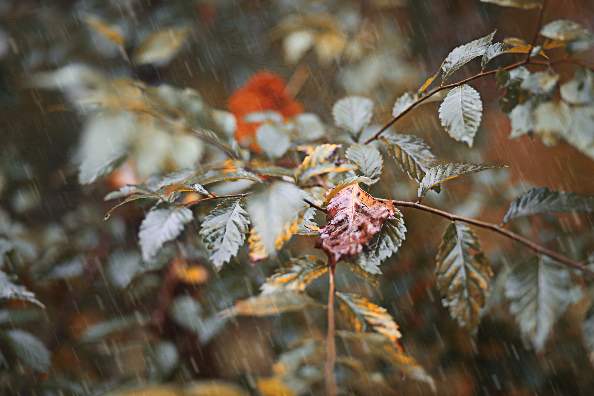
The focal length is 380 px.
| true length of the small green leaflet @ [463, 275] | 5.1 cm. |
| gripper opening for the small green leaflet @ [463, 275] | 2.5 cm. |
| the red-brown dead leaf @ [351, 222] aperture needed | 3.6 cm. |
